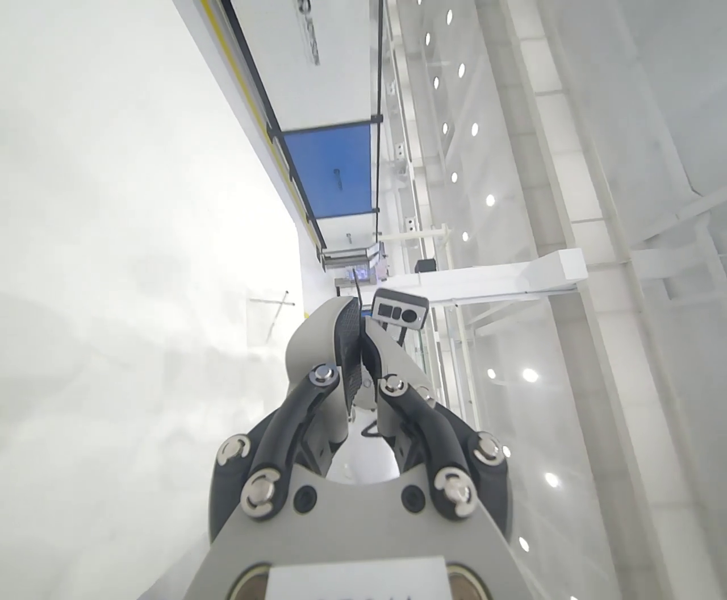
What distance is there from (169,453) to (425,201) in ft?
18.713

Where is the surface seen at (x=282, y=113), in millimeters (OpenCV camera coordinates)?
(-644, -1693, 2114)

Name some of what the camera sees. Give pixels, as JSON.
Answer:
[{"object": "zip tie", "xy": [358, 291]}]

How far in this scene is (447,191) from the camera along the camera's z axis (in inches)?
197.48

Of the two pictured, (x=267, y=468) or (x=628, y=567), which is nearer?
(x=267, y=468)

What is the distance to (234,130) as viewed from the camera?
1.343 ft

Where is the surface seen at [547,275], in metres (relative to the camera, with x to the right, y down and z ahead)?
(2.379, -0.533, 3.241)

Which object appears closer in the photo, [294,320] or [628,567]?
[294,320]

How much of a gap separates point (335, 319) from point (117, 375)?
0.621 feet

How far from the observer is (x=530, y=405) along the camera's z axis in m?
3.711

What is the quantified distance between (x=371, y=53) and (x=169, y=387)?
2.445 metres

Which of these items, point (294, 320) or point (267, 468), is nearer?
point (267, 468)

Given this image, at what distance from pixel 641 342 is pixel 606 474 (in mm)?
1502

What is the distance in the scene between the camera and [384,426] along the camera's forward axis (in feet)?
0.302

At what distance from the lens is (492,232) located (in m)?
4.247

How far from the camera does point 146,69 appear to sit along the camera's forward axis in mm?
235

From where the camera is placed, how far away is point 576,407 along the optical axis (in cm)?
308.3

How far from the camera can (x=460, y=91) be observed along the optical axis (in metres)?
4.497
